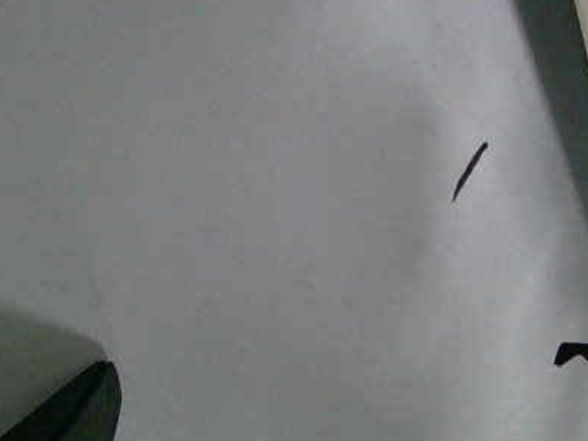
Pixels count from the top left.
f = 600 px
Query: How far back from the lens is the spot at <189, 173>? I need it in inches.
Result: 4
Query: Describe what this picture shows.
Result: A close view of a plain pale grey surface with a short black stroke on it, another black shape cut off at the right edge, and a dark pointed part at the lower left.
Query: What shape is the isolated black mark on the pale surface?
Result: A short, slightly curved line
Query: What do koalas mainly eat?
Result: Koalas mainly eat eucalyptus leaves.
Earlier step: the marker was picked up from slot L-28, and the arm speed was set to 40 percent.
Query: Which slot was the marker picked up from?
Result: The marker was picked up from slot L-28.
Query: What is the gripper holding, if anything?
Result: Nothing visible
